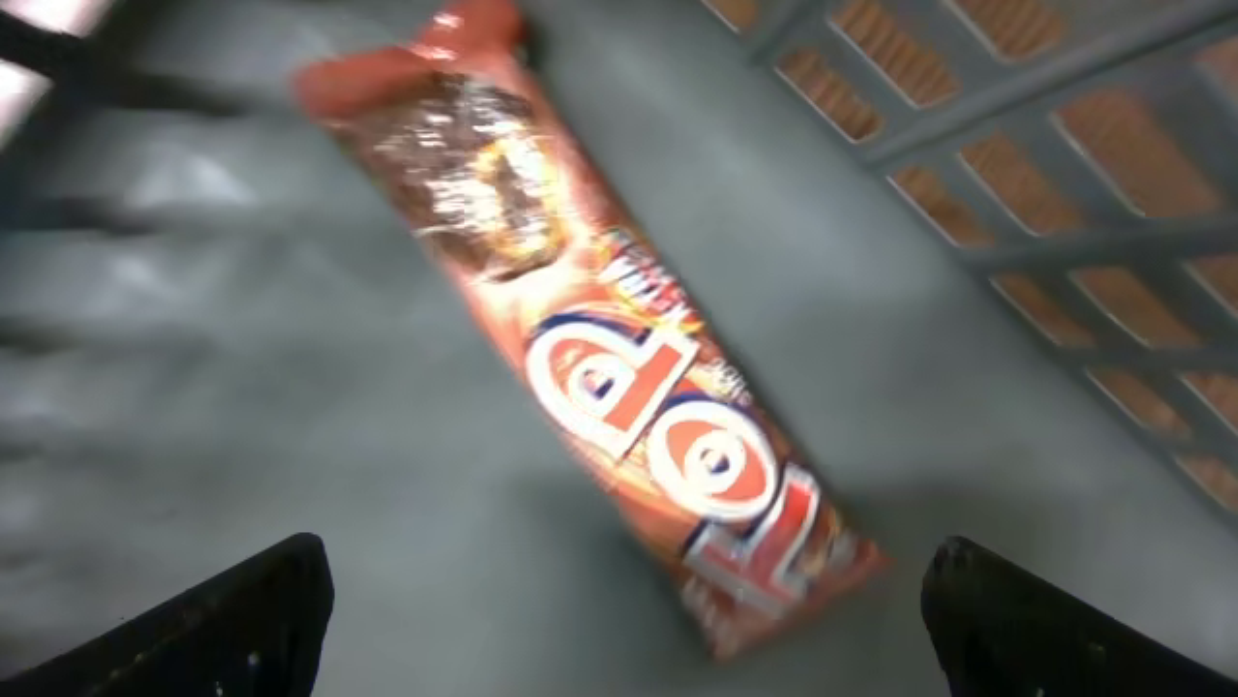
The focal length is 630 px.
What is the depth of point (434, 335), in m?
0.157
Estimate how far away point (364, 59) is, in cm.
13.9
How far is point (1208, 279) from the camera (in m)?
0.104
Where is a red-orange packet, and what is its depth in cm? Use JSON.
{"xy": [436, 109], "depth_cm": 13.4}
